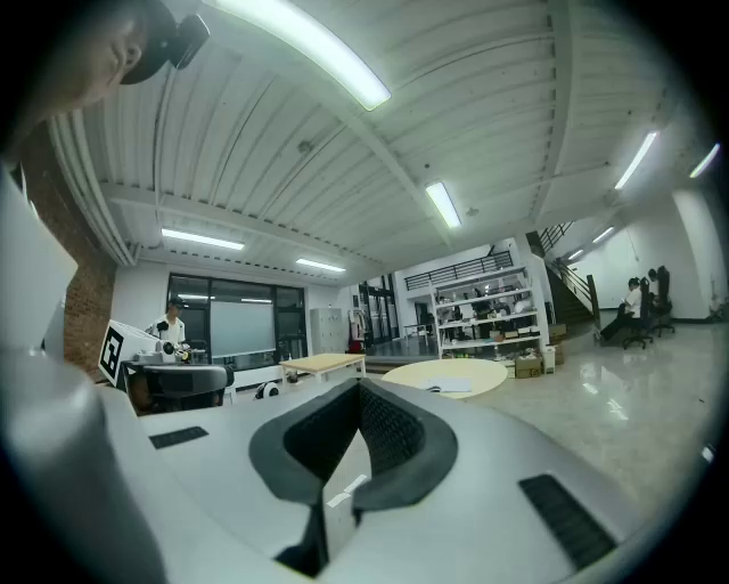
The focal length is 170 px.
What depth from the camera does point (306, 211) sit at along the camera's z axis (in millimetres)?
2326

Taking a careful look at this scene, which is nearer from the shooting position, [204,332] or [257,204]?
[257,204]

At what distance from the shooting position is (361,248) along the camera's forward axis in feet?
12.404

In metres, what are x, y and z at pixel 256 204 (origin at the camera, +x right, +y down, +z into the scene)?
(-1.412, -1.219, 1.974)

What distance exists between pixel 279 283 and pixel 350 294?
2.794 metres

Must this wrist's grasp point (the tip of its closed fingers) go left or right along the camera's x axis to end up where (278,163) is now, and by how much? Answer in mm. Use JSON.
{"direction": "left", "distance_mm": 865}

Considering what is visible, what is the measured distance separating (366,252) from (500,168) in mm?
3059

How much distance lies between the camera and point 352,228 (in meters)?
2.955

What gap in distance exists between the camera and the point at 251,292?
411.7 cm

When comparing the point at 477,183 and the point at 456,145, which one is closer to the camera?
the point at 456,145

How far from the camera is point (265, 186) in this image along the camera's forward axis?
1.723m

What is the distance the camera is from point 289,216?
7.769 ft

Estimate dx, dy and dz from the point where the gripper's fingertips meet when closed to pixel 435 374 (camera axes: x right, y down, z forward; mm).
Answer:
(623, 608, 1177)

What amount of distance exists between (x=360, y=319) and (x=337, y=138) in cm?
551.2

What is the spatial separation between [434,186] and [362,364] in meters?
2.679

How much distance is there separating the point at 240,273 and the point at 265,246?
142.1cm

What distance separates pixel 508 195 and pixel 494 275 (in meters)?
1.494

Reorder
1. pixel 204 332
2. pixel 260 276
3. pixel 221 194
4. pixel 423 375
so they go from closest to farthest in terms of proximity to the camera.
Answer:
pixel 423 375 < pixel 221 194 < pixel 204 332 < pixel 260 276

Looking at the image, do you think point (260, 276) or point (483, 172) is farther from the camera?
point (260, 276)

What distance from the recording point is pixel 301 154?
4.630 ft

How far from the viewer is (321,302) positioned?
551.8 centimetres

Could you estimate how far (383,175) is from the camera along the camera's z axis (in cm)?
181.8

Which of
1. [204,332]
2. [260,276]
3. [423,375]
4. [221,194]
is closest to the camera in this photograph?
[423,375]

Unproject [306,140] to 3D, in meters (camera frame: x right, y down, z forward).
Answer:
(-0.511, -1.455, 1.269)

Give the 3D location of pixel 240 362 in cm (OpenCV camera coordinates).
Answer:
(-293.3, 164.9, 355.4)

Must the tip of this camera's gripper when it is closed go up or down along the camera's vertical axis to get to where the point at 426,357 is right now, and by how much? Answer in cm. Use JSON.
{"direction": "down", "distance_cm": 152.0}

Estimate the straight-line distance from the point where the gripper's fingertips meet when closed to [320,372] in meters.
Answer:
2.137
